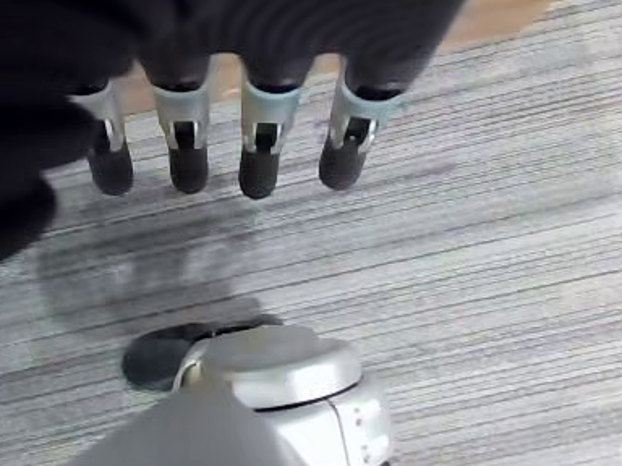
farthest of pixel [88, 228] and pixel [154, 8] = pixel [88, 228]
camera-to-pixel [535, 123] distance (centimeters) = 62.3
pixel [46, 309] camera range (centimeters) = 52.4
measured distance pixel [153, 306] to pixel [123, 251] (centimeters) = 7.0
